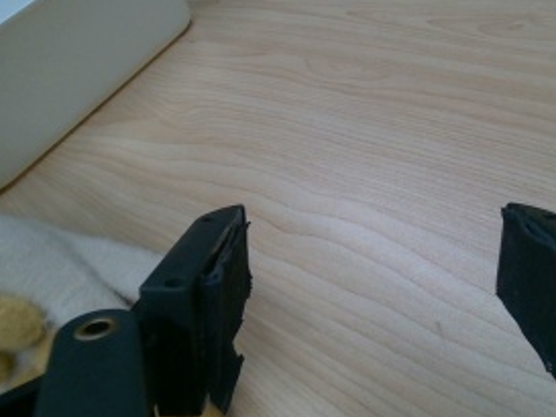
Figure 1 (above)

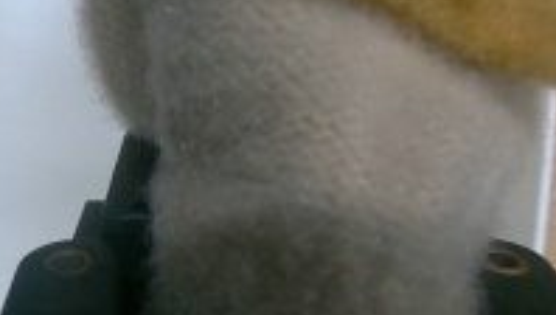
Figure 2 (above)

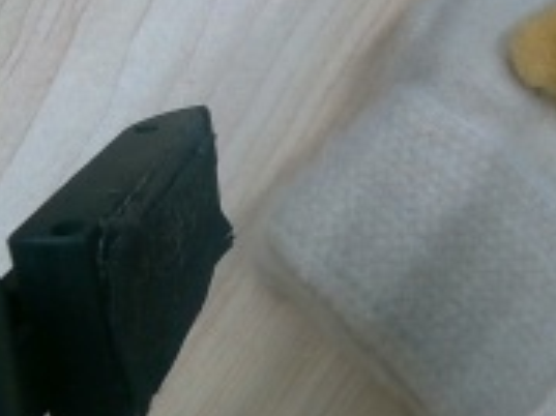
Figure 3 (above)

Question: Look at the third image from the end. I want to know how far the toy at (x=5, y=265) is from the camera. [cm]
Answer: ~19.7 cm

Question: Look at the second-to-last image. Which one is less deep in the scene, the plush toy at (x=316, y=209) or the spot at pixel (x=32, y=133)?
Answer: the plush toy at (x=316, y=209)

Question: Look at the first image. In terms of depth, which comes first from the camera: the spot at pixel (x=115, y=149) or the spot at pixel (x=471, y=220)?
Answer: the spot at pixel (x=471, y=220)

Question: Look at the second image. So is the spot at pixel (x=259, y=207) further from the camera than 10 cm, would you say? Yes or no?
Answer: no

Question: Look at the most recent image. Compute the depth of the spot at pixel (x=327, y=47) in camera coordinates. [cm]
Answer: ~19.4 cm

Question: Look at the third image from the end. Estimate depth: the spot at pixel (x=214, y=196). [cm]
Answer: ~27.6 cm

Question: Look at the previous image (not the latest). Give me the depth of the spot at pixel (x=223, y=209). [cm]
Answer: ~6.6 cm

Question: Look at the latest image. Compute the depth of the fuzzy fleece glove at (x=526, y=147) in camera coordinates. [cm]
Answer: ~15.2 cm

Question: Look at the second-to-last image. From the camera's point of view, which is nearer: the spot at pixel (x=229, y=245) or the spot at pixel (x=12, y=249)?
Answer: the spot at pixel (x=229, y=245)

